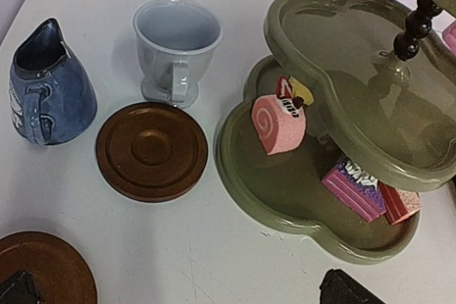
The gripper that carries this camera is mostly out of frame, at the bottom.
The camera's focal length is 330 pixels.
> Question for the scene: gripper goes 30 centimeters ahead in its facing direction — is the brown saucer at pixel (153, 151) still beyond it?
no
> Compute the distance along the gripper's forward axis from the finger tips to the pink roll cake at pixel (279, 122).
21.9 centimeters.
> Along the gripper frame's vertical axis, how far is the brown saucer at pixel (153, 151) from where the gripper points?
It's 7.7 centimeters down in the gripper's frame.
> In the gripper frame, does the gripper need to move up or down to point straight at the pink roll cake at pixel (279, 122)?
Move the gripper down.
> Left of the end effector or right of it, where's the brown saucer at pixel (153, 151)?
Left, judging by the image.
